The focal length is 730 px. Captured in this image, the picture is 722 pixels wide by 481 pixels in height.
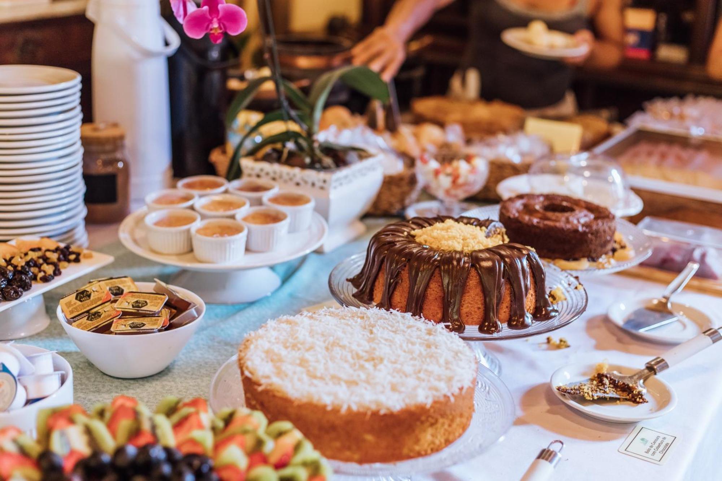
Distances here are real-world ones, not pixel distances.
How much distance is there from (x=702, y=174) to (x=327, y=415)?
186 cm

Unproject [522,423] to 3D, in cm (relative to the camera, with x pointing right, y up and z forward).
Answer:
(25, -29, 114)

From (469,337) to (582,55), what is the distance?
234 centimetres

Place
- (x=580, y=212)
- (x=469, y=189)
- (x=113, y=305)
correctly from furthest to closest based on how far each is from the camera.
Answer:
(x=469, y=189) > (x=580, y=212) > (x=113, y=305)

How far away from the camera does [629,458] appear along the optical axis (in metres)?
1.06

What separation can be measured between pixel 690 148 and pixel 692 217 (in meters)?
0.53

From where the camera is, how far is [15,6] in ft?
7.29

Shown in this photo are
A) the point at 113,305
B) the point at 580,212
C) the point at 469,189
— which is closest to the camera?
the point at 113,305

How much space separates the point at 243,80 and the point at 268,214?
95 cm

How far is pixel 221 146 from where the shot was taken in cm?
218

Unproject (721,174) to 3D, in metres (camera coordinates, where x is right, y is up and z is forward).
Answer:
(1.15, 0.21, 2.32)

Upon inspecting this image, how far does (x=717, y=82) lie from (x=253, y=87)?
138 inches

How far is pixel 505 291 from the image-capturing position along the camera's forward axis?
1.26m

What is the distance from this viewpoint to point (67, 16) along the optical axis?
2.16 m

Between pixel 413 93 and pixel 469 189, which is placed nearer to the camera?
pixel 469 189

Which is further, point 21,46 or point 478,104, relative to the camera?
point 478,104

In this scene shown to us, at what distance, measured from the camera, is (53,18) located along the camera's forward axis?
2.14 m

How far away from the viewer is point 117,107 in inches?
74.7

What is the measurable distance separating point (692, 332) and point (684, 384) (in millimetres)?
205

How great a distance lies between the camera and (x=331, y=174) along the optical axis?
1.72m

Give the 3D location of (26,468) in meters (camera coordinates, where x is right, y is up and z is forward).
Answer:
(-0.31, -0.21, 0.68)

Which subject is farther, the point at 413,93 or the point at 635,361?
the point at 413,93

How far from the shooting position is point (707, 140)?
8.46 ft
